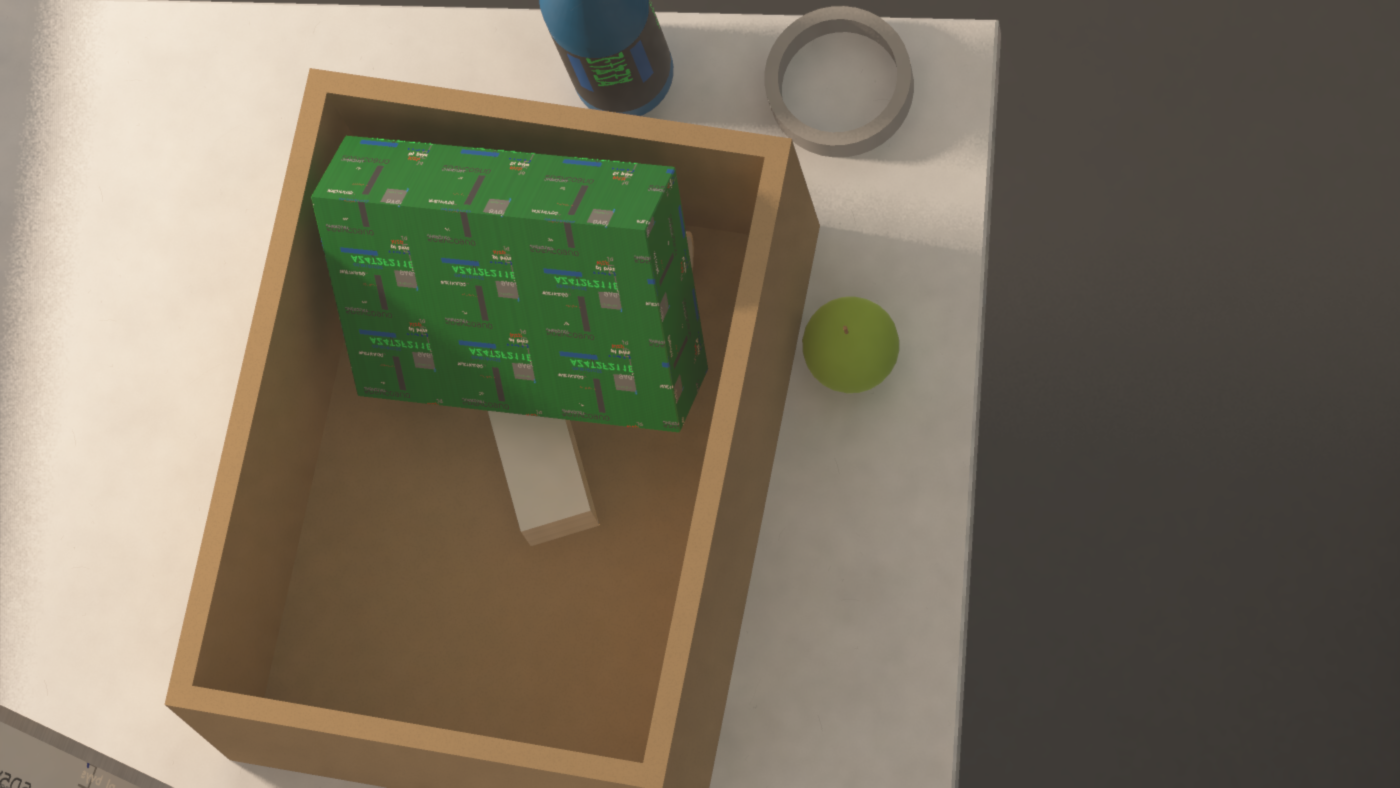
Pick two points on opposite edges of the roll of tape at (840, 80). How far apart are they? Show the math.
Actual span ~ 9.2 cm
Edge pixels: (770, 104), (908, 58)
Span in the image = sqrt((908 - 770)**2 + (104 - 58)**2) = 145 px
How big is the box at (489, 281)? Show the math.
Actual span ~ 22.4 cm
Edge pixels: (327, 266), (696, 301)
Span in the image = sqrt((696 - 327)**2 + (301 - 266)**2) = 371 px
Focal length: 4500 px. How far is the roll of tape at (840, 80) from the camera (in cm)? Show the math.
Depth = focal length * actual span / span in the image = 4500 * 9.2 / 145 = 285.5 cm
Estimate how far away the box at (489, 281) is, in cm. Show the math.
Depth = focal length * actual span / span in the image = 4500 * 22.4 / 371 = 271.7 cm
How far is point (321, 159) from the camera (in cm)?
274.1
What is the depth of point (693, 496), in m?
2.805
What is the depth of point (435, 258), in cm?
268.9
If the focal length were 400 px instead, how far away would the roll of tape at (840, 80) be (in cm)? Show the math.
Depth = focal length * actual span / span in the image = 400 * 9.2 / 145 = 25.4 cm
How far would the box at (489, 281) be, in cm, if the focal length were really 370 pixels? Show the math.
Depth = focal length * actual span / span in the image = 370 * 22.4 / 371 = 22.3 cm
